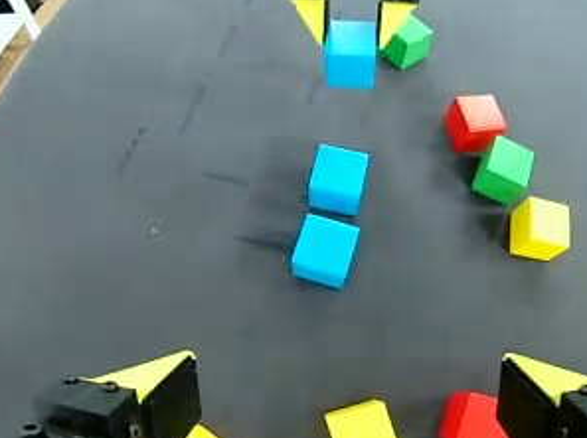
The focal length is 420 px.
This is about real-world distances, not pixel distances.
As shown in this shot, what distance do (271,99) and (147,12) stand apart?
0.171 m

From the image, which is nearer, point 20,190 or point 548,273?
point 548,273

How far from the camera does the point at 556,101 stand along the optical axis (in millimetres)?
296

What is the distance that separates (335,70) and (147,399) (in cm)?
21.2

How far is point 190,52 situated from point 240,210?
0.500ft

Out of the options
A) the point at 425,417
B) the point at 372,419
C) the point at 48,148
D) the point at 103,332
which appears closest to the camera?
the point at 372,419

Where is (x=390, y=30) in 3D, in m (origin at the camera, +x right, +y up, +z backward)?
(0.054, 0.110, -0.220)

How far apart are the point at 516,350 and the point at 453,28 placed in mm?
277

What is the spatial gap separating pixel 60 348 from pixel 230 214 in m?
0.147

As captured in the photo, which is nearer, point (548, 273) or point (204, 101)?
point (548, 273)

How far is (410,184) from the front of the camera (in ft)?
0.882

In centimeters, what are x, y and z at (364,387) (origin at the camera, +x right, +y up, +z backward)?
(3.9, -9.7, -22.2)

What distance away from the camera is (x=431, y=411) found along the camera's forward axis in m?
0.214

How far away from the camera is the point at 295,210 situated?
265mm

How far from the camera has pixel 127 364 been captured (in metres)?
0.229

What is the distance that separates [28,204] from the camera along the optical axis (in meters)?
0.272

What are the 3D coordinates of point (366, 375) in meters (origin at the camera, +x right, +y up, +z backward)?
(0.040, -0.090, -0.224)

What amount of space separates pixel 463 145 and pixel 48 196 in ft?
0.993

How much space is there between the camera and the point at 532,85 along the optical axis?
11.90 inches

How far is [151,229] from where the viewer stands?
0.859ft

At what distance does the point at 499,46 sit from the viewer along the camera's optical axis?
0.319 metres

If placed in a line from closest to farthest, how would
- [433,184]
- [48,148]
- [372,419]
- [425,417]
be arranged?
[372,419] → [425,417] → [433,184] → [48,148]

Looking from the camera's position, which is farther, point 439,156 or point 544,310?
point 439,156
